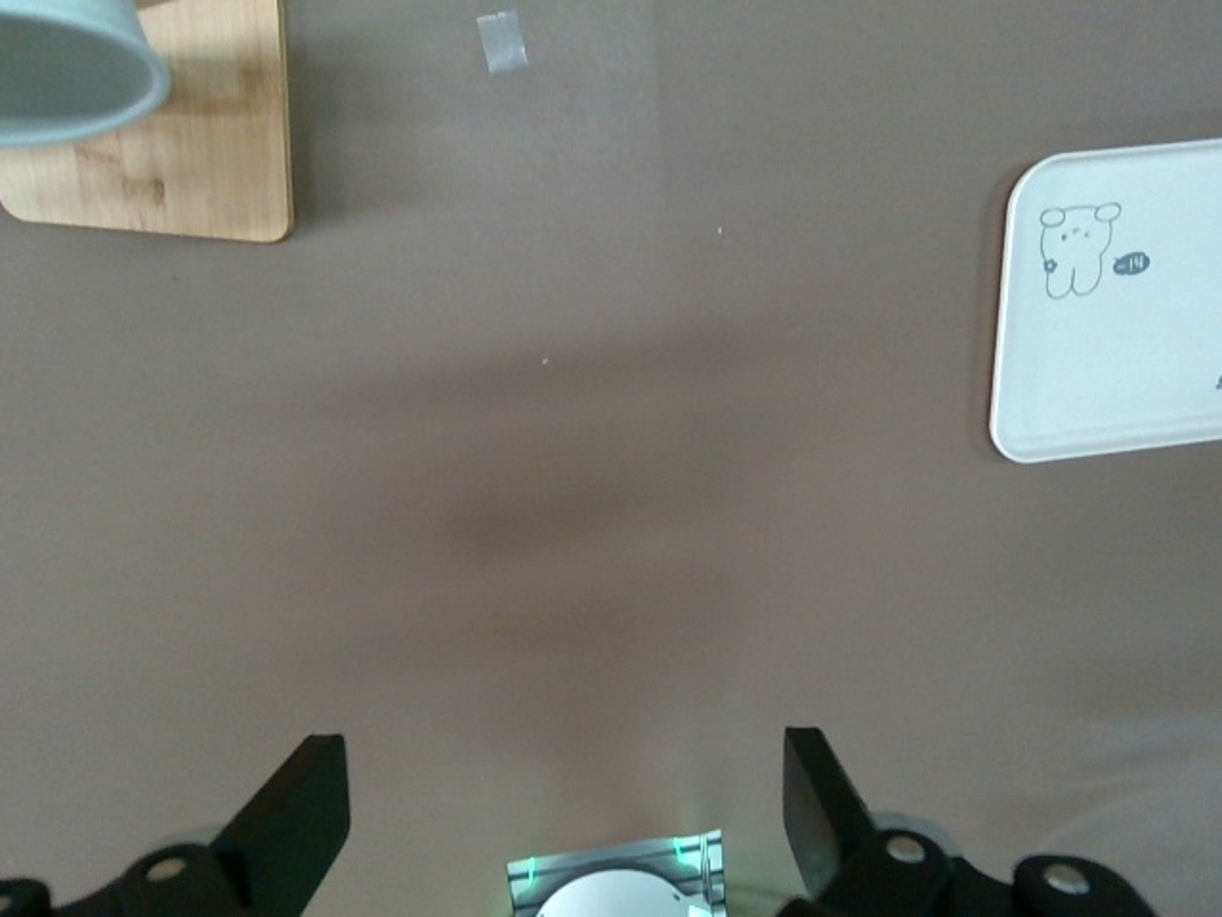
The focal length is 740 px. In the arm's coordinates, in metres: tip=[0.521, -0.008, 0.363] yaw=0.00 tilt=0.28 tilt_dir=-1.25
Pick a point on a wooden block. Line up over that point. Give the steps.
Wooden block: at (201, 167)
Going straight down, the gripper lands at: (551, 373)
Offset right in the image ≈ -0.202 m
Offset up in the image ≈ 0.136 m
Image right, in the arm's axes = (cos(yaw), sin(yaw)) = (cos(0.00), sin(0.00)) = (1.000, 0.000)
Image up, in the arm's axes = (-sin(yaw), cos(yaw)) = (0.000, 1.000)
Move = offset right * image right + offset up * image up = -0.202 * (1.000, 0.000) + 0.136 * (0.000, 1.000) = (-0.202, 0.136) m
New position = tip + move = (0.521, -0.008) + (-0.202, 0.136) = (0.319, 0.128) m
Distance to move = sqrt((-0.202)^2 + 0.136^2) = 0.244 m
Lined up to begin with (within 0.02 m)? 0.244 >= 0.02, so no
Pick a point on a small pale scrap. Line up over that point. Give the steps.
Small pale scrap: at (499, 29)
Going straight down, the gripper lands at: (551, 373)
Offset right in the image ≈ -0.021 m
Offset up in the image ≈ 0.209 m
Image right, in the arm's axes = (cos(yaw), sin(yaw)) = (cos(0.00), sin(0.00)) = (1.000, 0.000)
Image up, in the arm's axes = (-sin(yaw), cos(yaw)) = (0.000, 1.000)
Move = offset right * image right + offset up * image up = -0.021 * (1.000, 0.000) + 0.209 * (0.000, 1.000) = (-0.021, 0.209) m
New position = tip + move = (0.521, -0.008) + (-0.021, 0.209) = (0.500, 0.201) m
Distance to move = sqrt((-0.021)^2 + 0.209^2) = 0.210 m
Lined up to begin with (within 0.02 m)? 0.210 >= 0.02, so no
